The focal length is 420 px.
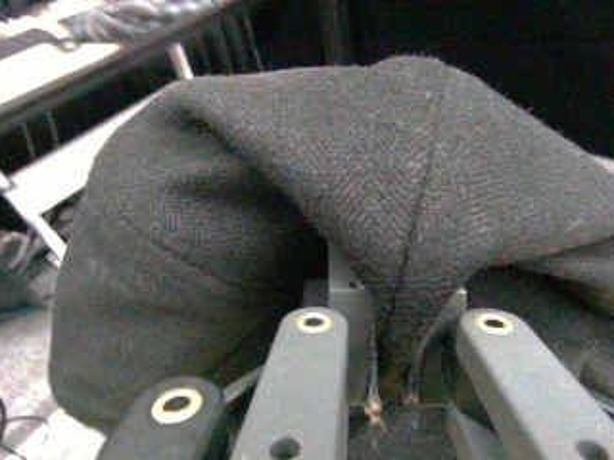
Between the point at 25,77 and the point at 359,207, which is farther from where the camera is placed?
the point at 25,77

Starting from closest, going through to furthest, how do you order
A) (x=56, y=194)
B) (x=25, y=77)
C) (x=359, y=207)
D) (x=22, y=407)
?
(x=359, y=207) → (x=25, y=77) → (x=22, y=407) → (x=56, y=194)

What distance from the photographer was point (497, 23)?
1.21 metres

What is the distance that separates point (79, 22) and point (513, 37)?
1195 millimetres

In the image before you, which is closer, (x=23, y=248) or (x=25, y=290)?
(x=25, y=290)

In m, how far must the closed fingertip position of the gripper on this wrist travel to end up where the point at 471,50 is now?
1.44

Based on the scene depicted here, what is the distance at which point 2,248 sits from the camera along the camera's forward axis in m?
1.78

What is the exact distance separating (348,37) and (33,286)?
1.47 metres

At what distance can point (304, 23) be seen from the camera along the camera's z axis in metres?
1.43

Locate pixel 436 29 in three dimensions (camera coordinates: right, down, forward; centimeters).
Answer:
(42.3, -65.4, 132.2)

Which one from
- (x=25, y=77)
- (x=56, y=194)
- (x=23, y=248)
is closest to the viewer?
(x=25, y=77)

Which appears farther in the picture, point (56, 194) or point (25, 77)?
point (56, 194)

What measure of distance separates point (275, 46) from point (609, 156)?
123.2 cm

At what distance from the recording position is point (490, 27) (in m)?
1.23

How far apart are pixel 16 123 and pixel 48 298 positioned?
0.90 m

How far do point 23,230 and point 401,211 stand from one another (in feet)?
6.95

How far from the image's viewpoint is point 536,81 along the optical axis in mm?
1272

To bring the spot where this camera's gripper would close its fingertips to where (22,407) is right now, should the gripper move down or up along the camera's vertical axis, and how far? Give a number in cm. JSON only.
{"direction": "down", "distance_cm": 50.2}

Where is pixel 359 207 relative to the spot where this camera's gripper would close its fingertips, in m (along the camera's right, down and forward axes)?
(-0.010, -0.011, -0.040)

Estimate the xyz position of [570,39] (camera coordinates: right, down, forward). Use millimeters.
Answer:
(755, -548, 1125)

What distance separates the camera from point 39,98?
886 mm

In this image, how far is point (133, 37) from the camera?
3.346ft

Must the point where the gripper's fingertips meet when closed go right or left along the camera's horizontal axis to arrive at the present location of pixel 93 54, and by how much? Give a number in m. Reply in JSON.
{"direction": "left", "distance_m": 0.506}

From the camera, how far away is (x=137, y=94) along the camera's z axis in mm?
1751

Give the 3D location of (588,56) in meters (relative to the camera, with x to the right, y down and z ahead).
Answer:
(0.811, -0.503, 1.131)

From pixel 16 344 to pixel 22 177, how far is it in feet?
1.79

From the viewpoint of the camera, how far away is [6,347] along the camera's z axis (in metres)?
1.43
